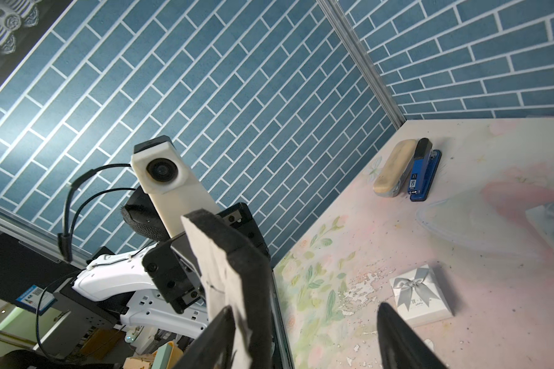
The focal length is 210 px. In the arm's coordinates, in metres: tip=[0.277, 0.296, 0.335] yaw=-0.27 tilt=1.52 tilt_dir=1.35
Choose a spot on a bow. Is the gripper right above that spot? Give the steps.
Bow: pixel (402, 283)
Going straight down, the gripper lands at: (302, 312)
Error right in the image ~ -0.010 m (measured in the arm's xy plane; from this camera angle, the point appears right of the landing spot)
Error up in the image ~ 0.184 m
Image right, in the arm's axes = (cos(yaw), sin(yaw)) = (cos(-0.27), sin(-0.27)) = (0.964, -0.267)
Image up, in the arm's axes = (-sin(yaw), cos(yaw)) = (0.267, 0.964)
Move = error right * image right + error up * image up = -0.010 * (0.964, -0.267) + 0.184 * (0.267, 0.964) = (0.039, 0.180) m
New position = tip + move = (0.277, 0.296) + (0.039, 0.180) = (0.316, 0.476) m
Length of the move = sqrt(0.039**2 + 0.180**2) = 0.184 m
Lined up (within 0.02 m)? 0.184 >= 0.02, so no
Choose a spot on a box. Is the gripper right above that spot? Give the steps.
Box: pixel (421, 303)
Going straight down, the gripper lands at: (302, 312)
Error right in the image ~ 0.002 m
Error up in the image ~ 0.148 m
Image right, in the arm's axes = (cos(yaw), sin(yaw)) = (cos(-0.27), sin(-0.27)) = (0.964, -0.267)
Image up, in the arm's axes = (-sin(yaw), cos(yaw)) = (0.267, 0.964)
Move = error right * image right + error up * image up = 0.002 * (0.964, -0.267) + 0.148 * (0.267, 0.964) = (0.041, 0.142) m
New position = tip + move = (0.277, 0.296) + (0.041, 0.142) = (0.318, 0.438) m
Length of the move = sqrt(0.041**2 + 0.142**2) = 0.148 m
Lined up (within 0.02 m)? 0.148 >= 0.02, so no
